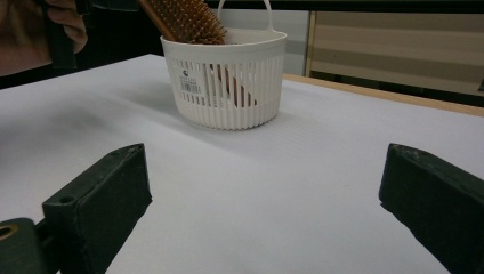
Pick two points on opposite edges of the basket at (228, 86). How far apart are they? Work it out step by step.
Real span ≈ 14.3 cm
Edge pixels: (174, 94), (283, 55)
Span in the image = √((283 - 174)² + (94 - 55)²) = 116 px
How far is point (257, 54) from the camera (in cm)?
25.9
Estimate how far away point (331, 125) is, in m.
0.314
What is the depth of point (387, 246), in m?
0.166
